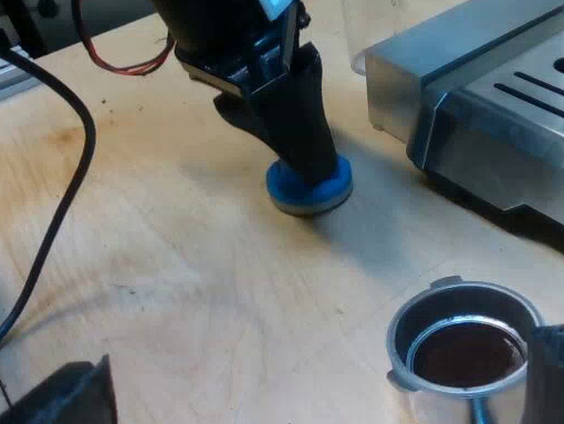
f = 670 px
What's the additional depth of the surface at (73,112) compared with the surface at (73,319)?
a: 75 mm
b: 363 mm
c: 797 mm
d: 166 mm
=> d
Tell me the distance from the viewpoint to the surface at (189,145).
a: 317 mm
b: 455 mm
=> b
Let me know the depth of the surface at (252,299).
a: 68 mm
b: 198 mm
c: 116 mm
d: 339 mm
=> d
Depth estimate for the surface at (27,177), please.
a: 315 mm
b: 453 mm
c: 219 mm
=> b
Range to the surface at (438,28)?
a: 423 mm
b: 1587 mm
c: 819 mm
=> a
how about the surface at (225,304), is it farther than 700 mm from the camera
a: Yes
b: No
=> b
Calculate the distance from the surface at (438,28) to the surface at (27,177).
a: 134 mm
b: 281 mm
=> b
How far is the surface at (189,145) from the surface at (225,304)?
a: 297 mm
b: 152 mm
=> b
